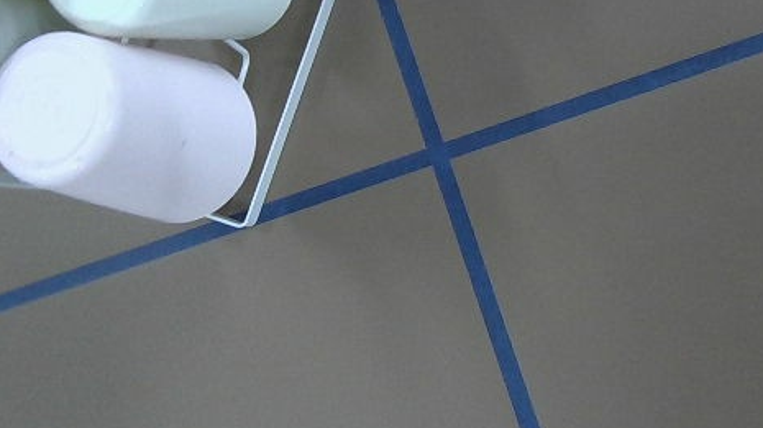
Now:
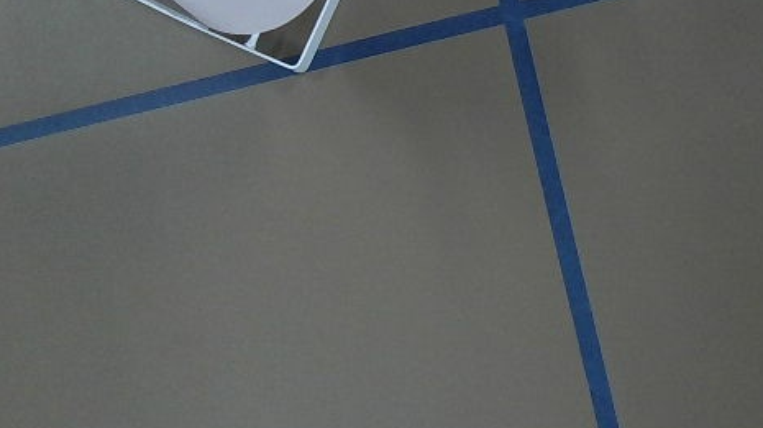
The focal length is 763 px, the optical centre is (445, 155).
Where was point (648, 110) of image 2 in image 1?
[572, 235]
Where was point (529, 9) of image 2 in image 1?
[453, 149]
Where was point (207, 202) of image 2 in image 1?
[175, 354]
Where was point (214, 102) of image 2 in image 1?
[174, 260]
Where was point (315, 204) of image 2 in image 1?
[274, 348]
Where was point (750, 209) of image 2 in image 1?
[675, 320]
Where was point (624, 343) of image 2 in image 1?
out of view
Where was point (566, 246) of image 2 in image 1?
[508, 369]
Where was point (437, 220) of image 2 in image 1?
[387, 354]
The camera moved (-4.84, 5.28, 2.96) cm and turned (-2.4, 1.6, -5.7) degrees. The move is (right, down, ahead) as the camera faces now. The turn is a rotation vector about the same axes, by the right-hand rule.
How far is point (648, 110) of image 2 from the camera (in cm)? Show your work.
Match in image 1: (572, 235)
Lens distortion: small
Corrected for the turn = (572, 235) rotated by (2.4, -1.6, 5.7) degrees = (543, 214)
Parallax in x = 543 − 648 = -105 px
Pixels from centre = 543 − 445 = 98 px
Depth = (focal length × move right − pixels from centre × move ahead) / parallax = (763 × (-4.84) − 98 × 2.96) / (-105) = (-3692.92 − 290.08) / (-105) = -3983 / (-105) = 37.9 cm
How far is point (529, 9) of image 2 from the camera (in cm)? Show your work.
Match in image 1: (453, 149)
Lens distortion: small
Corrected for the turn = (453, 149) rotated by (2.4, -1.6, 5.7) degrees = (434, 117)
Parallax in y = 117 − 9 = 108 px
Pixels from centre = 117 − 155 = -38 px
Depth = (focal length × move down − pixels from centre × move ahead) / parallax = (763 × 5.28 − (-38) × 2.96) / 108 = (4028.64 − (-112.48)) / 108 = 4141.12 / 108 = 38.3 cm
